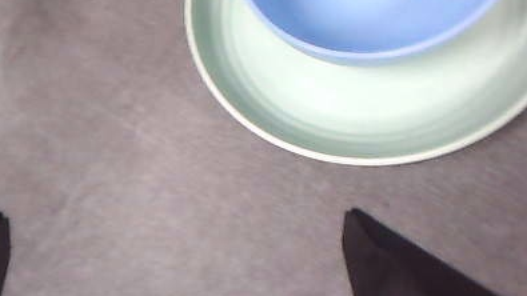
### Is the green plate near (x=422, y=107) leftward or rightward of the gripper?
Right.

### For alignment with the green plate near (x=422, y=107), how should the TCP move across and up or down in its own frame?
Right 12.8 cm, down 5.2 cm.

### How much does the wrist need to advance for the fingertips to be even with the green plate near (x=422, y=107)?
~18.5 cm.

